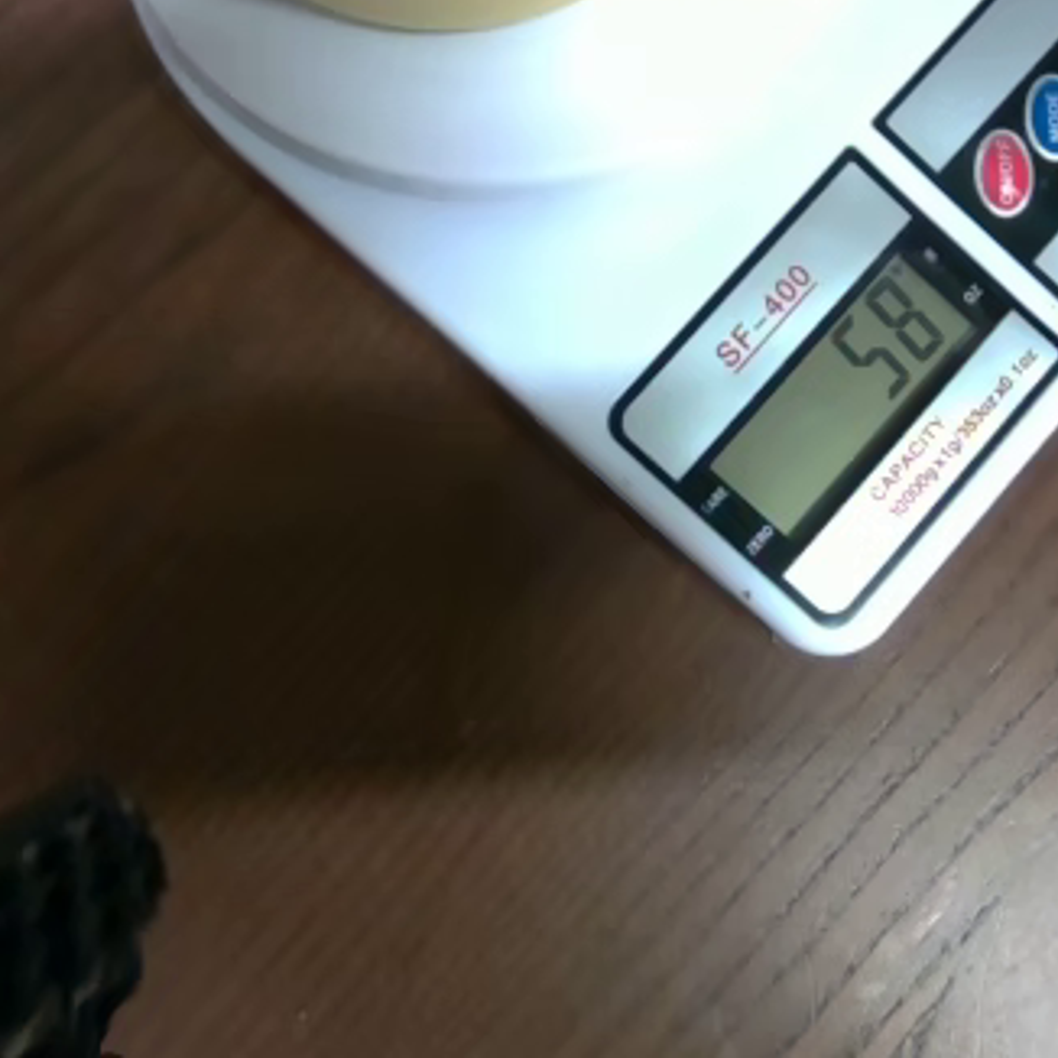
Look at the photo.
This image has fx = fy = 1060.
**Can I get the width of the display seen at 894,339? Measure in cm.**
2.0 cm

